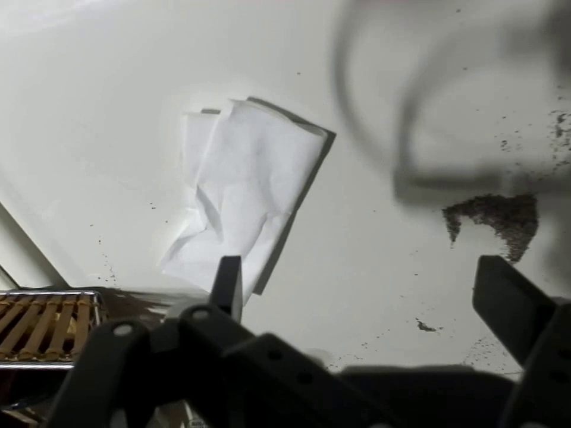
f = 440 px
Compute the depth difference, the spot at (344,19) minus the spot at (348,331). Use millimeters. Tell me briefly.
Looks like -169 mm.
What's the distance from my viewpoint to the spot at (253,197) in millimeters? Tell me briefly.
Estimated at 314 mm.
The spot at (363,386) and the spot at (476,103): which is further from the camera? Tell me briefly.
Probably the spot at (476,103).
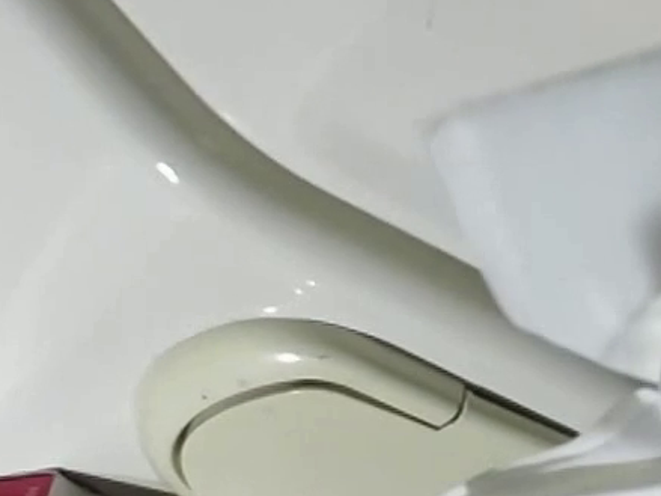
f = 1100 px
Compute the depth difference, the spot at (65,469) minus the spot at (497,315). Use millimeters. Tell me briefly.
Looks like 120 mm.
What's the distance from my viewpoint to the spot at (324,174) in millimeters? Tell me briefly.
Estimated at 257 mm.
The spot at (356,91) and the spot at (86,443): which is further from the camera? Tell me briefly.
Probably the spot at (86,443).
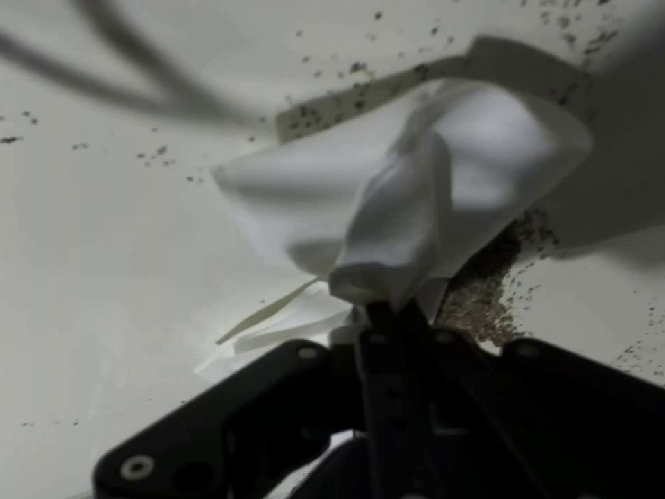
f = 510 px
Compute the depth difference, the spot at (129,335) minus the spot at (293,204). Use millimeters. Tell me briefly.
Looks like 37 mm.
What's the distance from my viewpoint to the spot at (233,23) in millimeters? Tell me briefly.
Estimated at 108 mm.
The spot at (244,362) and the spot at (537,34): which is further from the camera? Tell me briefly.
Probably the spot at (244,362).
